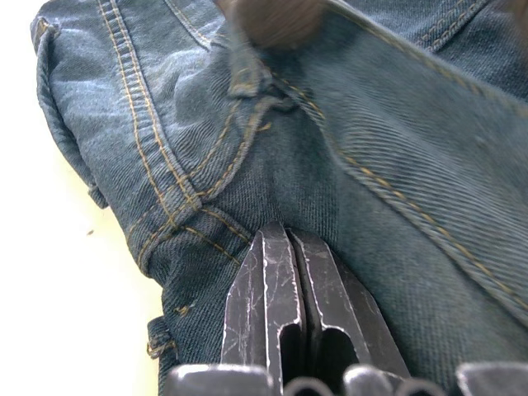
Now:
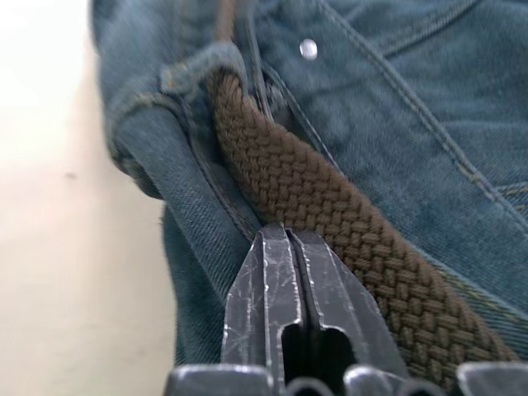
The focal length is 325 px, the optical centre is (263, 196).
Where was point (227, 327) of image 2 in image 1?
on the gripper
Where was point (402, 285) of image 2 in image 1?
moved
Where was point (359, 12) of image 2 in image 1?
out of view
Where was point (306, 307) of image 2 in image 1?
on the gripper
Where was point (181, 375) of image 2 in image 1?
on the gripper
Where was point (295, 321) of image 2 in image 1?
on the gripper
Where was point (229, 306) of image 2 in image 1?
on the gripper
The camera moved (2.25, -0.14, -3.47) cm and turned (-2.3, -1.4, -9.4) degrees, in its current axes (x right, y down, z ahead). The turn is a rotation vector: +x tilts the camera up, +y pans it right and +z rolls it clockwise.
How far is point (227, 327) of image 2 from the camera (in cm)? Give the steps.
Same point in image 1: it moves with the camera, so can't triangulate
Depth ≈ 5.8 cm
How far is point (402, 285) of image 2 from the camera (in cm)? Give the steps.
Same point in image 1: it moved, so can't triangulate
Depth ≈ 7.9 cm
